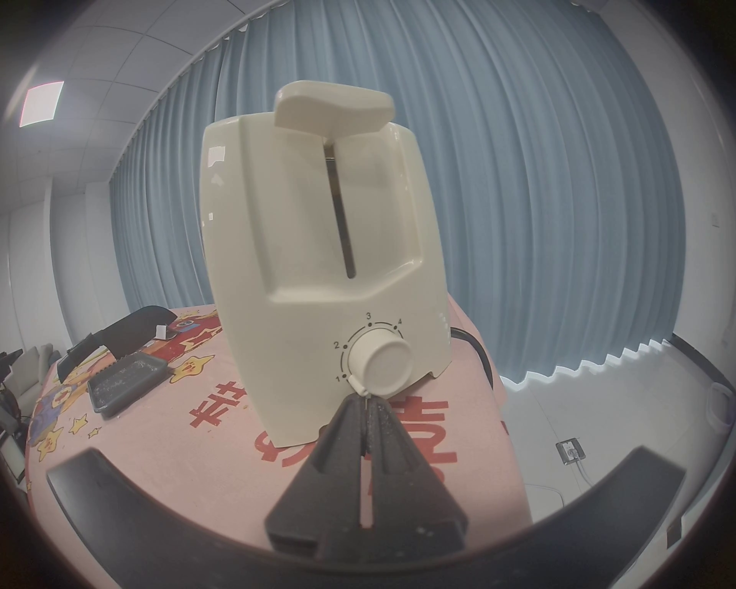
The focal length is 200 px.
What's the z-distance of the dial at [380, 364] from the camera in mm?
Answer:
82 mm.
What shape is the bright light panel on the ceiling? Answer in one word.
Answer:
Square
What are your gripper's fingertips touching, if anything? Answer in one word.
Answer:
Dial
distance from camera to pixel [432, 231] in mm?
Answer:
107 mm.
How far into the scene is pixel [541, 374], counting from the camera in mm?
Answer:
875 mm.
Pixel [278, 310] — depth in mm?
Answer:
73 mm.
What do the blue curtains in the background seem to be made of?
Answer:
They seem to be made of fabric.
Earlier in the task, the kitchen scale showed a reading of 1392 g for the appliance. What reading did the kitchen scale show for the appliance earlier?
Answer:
The kitchen scale showed 1392 g.
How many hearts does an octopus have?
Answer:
Three hearts
